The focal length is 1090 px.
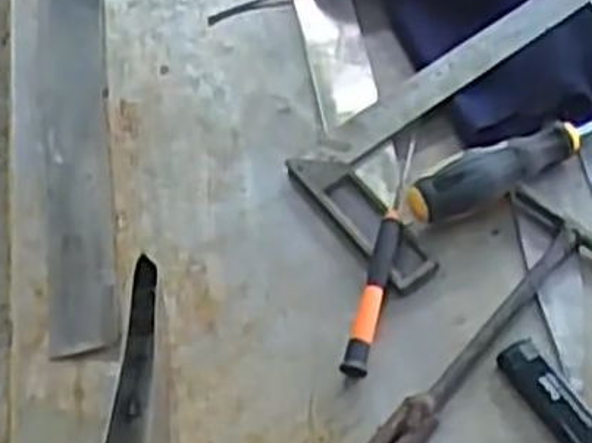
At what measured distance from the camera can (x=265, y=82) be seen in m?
0.708

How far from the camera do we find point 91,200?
65.3 cm

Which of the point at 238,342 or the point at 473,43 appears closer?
the point at 238,342

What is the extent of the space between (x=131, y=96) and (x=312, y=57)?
0.389ft

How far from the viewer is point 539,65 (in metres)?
0.675

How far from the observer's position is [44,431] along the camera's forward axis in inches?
22.87

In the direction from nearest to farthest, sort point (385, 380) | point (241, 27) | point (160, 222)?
point (385, 380) < point (160, 222) < point (241, 27)

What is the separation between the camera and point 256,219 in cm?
64.6

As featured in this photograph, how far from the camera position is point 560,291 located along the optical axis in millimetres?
593

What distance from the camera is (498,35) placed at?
68.6cm

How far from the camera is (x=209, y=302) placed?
61.1 centimetres

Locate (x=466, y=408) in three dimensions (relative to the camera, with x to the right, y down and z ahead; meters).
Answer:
(0.087, 0.096, 0.557)

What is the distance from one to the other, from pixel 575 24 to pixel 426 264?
8.22 inches

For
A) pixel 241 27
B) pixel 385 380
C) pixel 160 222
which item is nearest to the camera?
pixel 385 380

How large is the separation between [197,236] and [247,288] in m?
0.042

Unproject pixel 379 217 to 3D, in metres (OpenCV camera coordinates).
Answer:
(0.047, -0.002, 0.611)

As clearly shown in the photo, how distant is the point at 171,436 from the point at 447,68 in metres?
0.280

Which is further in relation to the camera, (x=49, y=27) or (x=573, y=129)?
(x=49, y=27)

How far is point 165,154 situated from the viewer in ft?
2.191

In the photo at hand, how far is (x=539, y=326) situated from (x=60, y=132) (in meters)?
0.315

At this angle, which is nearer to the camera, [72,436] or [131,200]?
[72,436]

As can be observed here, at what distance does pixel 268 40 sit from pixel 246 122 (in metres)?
0.063

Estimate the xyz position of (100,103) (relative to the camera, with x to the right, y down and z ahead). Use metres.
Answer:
(-0.119, -0.072, 0.684)
